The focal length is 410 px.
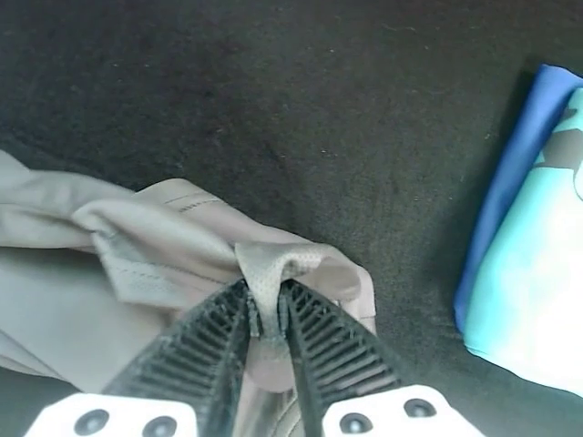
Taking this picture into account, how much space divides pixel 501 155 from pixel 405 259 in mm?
80

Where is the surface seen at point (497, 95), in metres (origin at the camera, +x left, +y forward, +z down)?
(-0.119, 0.234, -0.066)

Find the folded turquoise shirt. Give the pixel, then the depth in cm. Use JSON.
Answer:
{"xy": [533, 274], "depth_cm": 19.6}

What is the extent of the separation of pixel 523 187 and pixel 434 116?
0.060m

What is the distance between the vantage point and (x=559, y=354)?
0.191 m

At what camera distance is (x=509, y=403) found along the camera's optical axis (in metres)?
0.247

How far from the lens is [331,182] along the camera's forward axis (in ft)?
0.770

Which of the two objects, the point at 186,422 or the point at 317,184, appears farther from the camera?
the point at 317,184

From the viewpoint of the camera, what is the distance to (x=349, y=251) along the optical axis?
238mm

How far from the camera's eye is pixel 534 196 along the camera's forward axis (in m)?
0.205

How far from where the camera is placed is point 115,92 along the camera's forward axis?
0.229 metres

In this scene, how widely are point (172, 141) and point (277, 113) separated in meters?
0.061

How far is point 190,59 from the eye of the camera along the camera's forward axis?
8.98 inches

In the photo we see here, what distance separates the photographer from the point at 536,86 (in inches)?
8.98

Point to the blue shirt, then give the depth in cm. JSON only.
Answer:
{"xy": [510, 174], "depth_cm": 22.7}

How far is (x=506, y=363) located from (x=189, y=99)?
0.208 m

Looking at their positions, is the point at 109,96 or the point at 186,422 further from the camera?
the point at 109,96

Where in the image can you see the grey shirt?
(156, 240)

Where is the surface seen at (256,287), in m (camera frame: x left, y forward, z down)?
(0.008, 0.106, 0.019)
